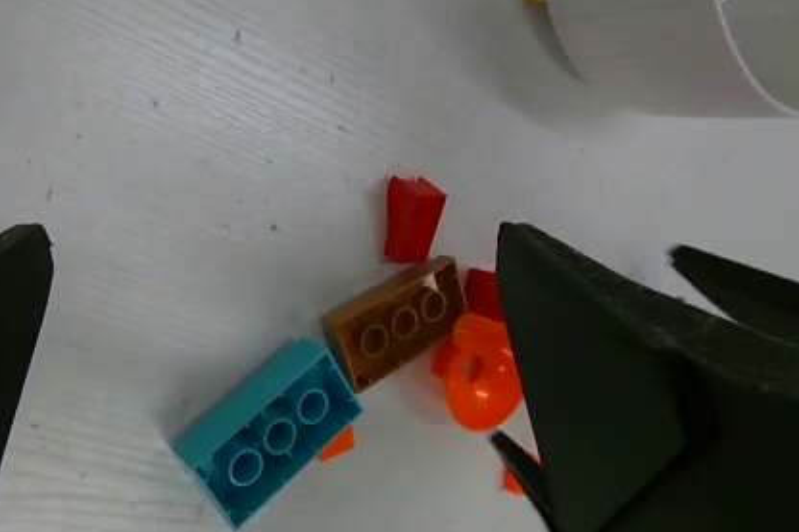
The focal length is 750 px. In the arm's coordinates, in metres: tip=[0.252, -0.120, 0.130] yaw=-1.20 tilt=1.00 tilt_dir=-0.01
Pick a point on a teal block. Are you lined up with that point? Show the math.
Teal block: at (267, 427)
Going straight down, the gripper lands at: (100, 209)
Gap right in the image ≈ 0.053 m
Gap up in the image ≈ -0.078 m
Image right, in the arm's axes = (cos(yaw), sin(yaw)) = (cos(-1.20), sin(-1.20)) = (0.362, -0.932)
Image up, in the arm's axes = (-sin(yaw), cos(yaw)) = (0.932, 0.362)
Move = gap right · image right + gap up · image up = 0.053 · (0.362, -0.932) + (-0.078) · (0.932, 0.362) = (-0.054, -0.078) m
Goal = tip + move = (0.252, -0.120) + (-0.054, -0.078) = (0.198, -0.198) m
Distance to move = √((-0.054)² + (-0.078)²) = 0.095 m
Lined up (within 0.02 m)? 0.095 ≥ 0.02, so no
